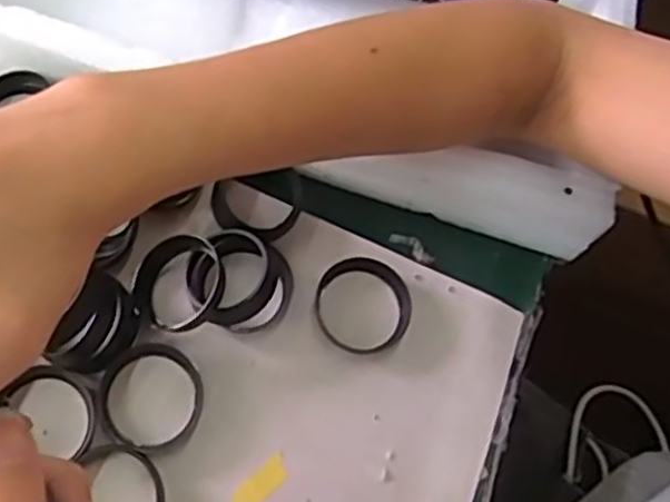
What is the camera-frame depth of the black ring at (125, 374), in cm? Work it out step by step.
Edge pixels: (152, 341), (153, 457)
Actual span across the line of sight ≈ 5.0 cm
Span in pixels = √((153 - 152)² + (457 - 341)²) = 116 px
Focal length ≈ 780 px
Distance from the camera = focal length × actual span / span in pixels = 780 × 5.0 / 116 = 33.6 cm
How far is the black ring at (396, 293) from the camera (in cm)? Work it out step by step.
Edge pixels: (312, 306), (412, 306)
Actual span across the line of sight ≈ 4.6 cm
Span in pixels = 412 - 312 = 100 px
Distance from the camera = focal length × actual span / span in pixels = 780 × 4.6 / 100 = 35.9 cm
